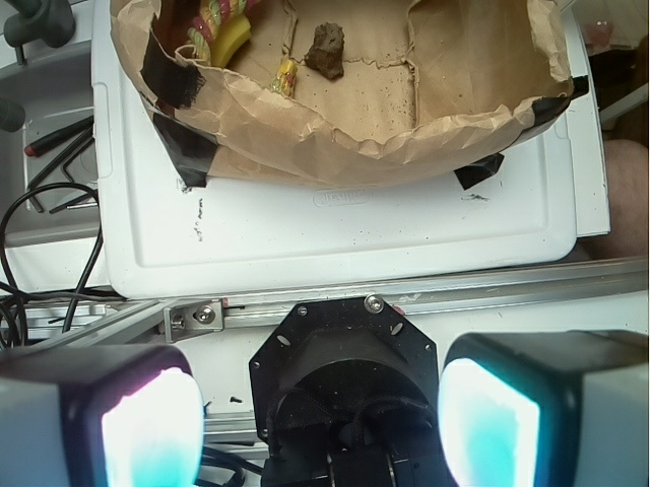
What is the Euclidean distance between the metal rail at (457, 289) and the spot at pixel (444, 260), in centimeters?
2.6 centimeters.
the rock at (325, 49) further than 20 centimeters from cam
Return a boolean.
True
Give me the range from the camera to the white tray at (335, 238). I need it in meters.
0.274 meters.
